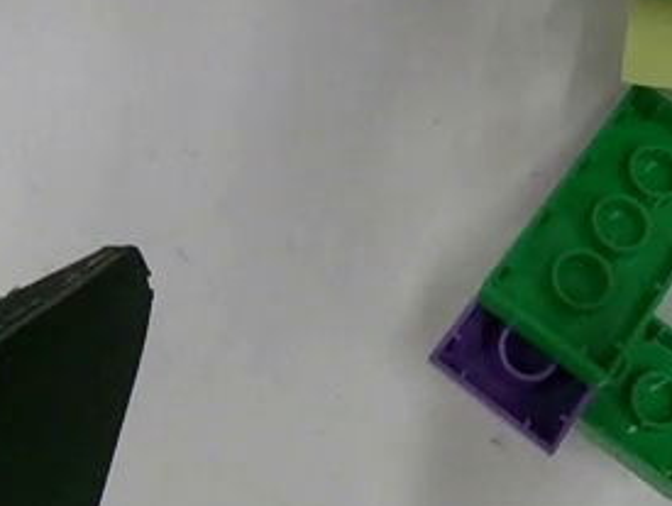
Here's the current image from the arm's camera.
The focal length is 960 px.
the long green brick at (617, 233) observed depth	8 inches.
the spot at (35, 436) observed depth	5 inches.
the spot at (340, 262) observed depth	10 inches.
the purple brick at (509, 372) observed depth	8 inches.
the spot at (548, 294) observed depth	8 inches.
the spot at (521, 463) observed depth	10 inches.
